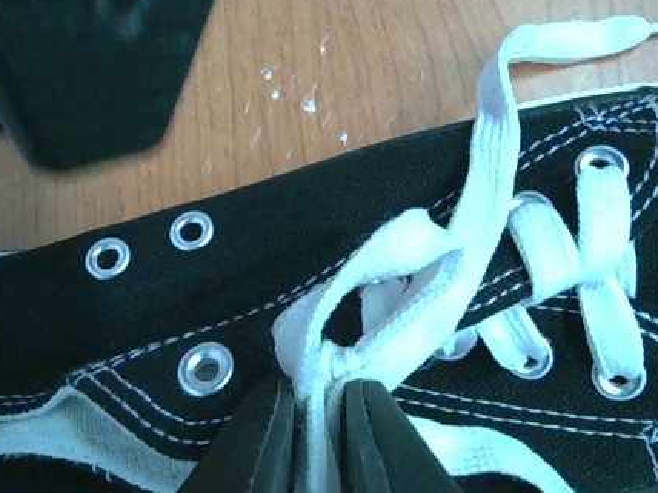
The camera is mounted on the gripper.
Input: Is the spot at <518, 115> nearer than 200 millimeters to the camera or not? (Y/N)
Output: Y
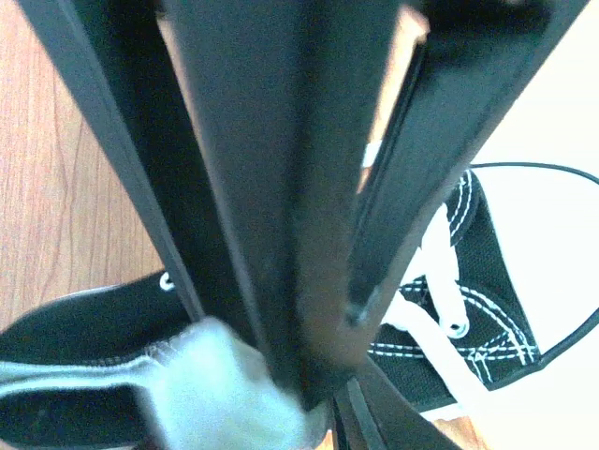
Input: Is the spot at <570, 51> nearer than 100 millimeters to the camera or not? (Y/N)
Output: N
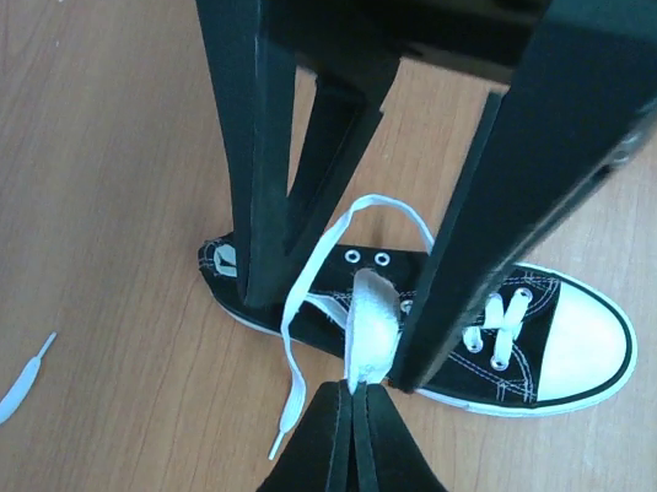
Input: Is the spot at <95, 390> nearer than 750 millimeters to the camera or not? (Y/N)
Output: Y
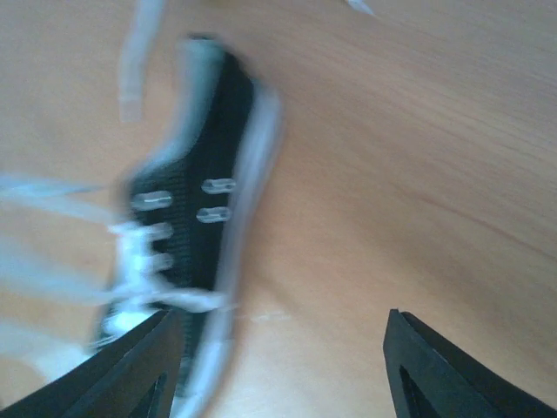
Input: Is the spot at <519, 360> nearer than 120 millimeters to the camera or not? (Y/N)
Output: N
